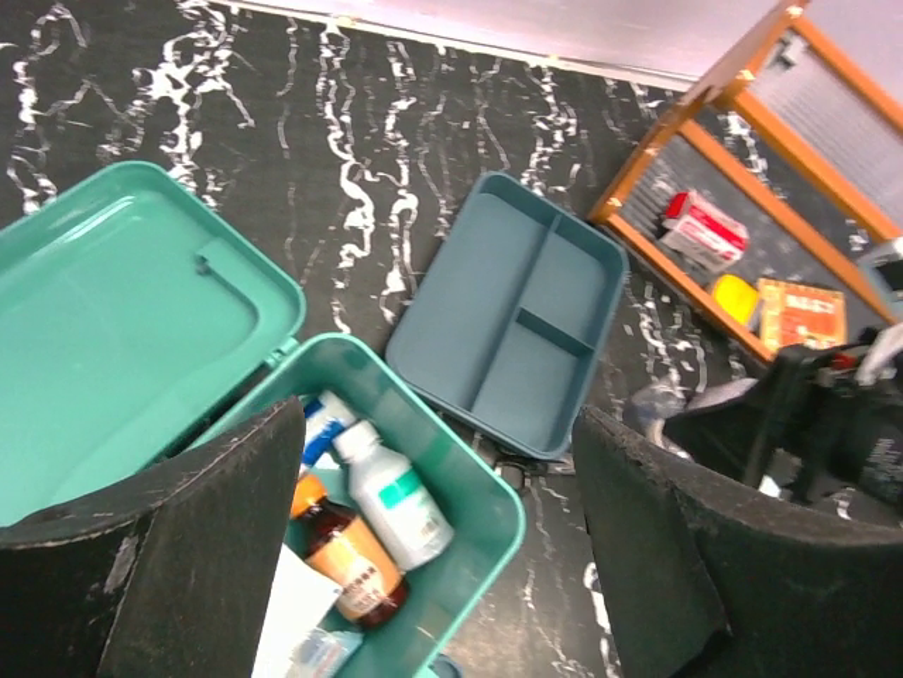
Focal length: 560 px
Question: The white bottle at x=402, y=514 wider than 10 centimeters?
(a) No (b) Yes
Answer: (a) No

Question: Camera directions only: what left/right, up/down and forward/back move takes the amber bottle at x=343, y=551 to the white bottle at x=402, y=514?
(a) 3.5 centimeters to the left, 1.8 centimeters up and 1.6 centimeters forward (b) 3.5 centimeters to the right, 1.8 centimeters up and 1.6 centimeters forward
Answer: (b) 3.5 centimeters to the right, 1.8 centimeters up and 1.6 centimeters forward

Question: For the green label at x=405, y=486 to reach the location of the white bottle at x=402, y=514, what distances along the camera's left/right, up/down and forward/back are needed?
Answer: 0.2 centimeters to the left, 1.7 centimeters down and 0.5 centimeters back

